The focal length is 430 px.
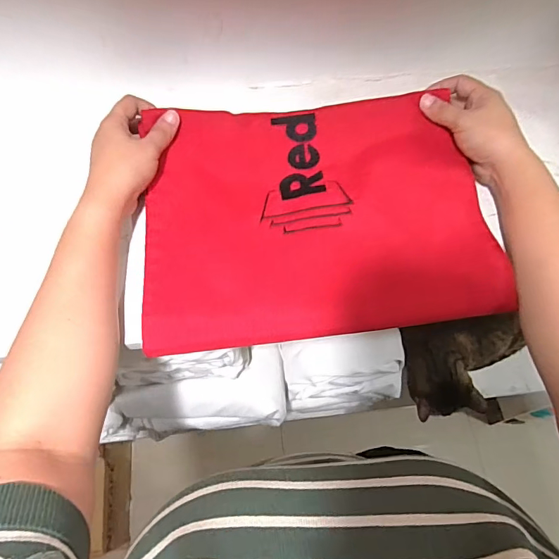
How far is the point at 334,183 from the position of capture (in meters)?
0.430

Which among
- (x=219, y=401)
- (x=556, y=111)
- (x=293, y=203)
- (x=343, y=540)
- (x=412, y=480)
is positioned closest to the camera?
(x=343, y=540)

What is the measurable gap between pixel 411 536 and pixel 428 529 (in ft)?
0.039

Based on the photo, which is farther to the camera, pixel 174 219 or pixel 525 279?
pixel 174 219

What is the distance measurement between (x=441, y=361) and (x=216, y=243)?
1.585 feet

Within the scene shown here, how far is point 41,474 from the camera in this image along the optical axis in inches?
10.76

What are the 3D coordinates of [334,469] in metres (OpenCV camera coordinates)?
(0.038, 0.132, 0.300)

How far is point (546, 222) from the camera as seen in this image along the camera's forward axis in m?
0.367

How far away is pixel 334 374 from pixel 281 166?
0.325 metres

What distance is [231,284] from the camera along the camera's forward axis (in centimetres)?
38.7

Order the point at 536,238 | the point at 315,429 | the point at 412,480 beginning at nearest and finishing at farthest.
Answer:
the point at 412,480, the point at 536,238, the point at 315,429

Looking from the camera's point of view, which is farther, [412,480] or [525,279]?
[525,279]

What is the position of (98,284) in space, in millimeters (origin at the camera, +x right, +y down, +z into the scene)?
(-144, 4, 345)

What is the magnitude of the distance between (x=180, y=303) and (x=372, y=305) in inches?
6.54

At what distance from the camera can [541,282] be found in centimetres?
35.8

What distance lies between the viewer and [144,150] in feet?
1.288

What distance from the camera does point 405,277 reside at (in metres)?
0.390

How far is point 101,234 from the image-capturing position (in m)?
0.352

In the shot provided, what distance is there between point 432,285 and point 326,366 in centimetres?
28.3

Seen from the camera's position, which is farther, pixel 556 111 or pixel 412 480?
pixel 556 111

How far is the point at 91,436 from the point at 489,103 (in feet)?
1.492

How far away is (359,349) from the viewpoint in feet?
2.062

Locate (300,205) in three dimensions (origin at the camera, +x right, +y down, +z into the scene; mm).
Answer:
(20, -72, 425)
